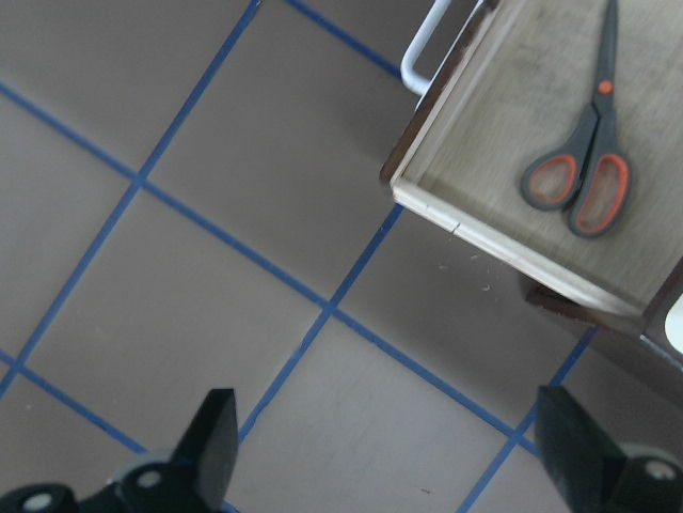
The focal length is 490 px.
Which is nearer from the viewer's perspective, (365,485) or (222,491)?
(222,491)

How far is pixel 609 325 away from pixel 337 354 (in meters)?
0.261

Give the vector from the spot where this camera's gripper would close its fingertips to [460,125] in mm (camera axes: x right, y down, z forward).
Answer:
(79, -161, 231)

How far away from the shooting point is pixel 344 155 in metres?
0.514

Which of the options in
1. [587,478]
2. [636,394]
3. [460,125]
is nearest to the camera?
[587,478]

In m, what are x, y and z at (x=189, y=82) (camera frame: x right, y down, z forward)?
(-0.165, -0.181, 0.518)

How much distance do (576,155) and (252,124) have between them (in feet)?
1.026

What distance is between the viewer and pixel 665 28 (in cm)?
38.8

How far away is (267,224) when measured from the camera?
1.689 ft

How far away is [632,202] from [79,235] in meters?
0.523

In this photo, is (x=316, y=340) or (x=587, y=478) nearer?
(x=587, y=478)

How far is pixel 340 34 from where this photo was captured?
1.690 feet

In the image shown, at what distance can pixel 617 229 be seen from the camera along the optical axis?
386 millimetres

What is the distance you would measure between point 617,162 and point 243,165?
0.345 m

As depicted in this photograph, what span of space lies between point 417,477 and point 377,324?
163 mm

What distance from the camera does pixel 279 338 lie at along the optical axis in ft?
1.687

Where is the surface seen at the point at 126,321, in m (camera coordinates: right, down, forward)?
(-0.231, 0.069, 0.519)

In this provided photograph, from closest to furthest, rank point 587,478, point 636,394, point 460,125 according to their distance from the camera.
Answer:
1. point 587,478
2. point 460,125
3. point 636,394

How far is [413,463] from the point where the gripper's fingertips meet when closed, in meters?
0.389

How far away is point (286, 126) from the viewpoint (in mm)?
515

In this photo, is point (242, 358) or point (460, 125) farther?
point (242, 358)

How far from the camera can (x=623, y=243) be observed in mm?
384

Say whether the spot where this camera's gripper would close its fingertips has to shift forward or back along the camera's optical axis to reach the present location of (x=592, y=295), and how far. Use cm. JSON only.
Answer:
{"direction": "forward", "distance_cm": 20.2}

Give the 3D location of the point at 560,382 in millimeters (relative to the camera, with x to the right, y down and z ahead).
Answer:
(221, 131, 508)

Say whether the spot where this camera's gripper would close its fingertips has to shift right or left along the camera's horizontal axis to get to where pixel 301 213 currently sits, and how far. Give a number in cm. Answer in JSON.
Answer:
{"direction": "left", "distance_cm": 5.8}

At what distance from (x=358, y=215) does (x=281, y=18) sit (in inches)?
8.70

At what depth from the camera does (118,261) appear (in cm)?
51.9
